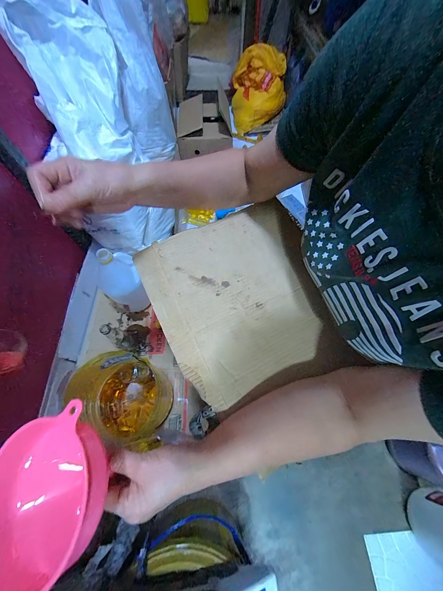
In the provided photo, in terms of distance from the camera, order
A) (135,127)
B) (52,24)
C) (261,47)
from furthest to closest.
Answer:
1. (261,47)
2. (135,127)
3. (52,24)

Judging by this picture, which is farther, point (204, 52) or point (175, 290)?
point (204, 52)

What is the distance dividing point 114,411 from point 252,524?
0.502m

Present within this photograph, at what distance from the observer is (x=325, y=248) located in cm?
27.6

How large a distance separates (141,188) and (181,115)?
44.37 inches

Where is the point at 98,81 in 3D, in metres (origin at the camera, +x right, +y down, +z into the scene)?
(-0.340, -0.593, 0.606)

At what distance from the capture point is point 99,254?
2.005 ft

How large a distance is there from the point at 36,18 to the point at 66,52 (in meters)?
0.068

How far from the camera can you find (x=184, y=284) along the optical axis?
0.371 m

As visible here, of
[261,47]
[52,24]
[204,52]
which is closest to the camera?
[52,24]

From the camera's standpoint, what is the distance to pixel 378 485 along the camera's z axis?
2.125 feet

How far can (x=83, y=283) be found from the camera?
0.783 m

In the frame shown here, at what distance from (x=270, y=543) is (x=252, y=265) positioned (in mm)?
749

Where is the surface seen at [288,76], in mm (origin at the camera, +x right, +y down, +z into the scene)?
(396, -1289, 1289)

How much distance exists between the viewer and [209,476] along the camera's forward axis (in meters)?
0.250

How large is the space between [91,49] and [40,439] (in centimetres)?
89.1

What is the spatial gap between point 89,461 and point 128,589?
1.008 ft

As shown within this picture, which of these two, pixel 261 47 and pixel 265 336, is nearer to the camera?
pixel 265 336

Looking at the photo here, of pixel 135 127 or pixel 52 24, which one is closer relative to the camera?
pixel 52 24

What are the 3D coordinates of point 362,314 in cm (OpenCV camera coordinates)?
(15.6, 2.1, 24.3)

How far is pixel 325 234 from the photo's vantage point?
0.270 m

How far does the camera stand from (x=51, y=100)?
1.636ft

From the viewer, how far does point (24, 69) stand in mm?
563
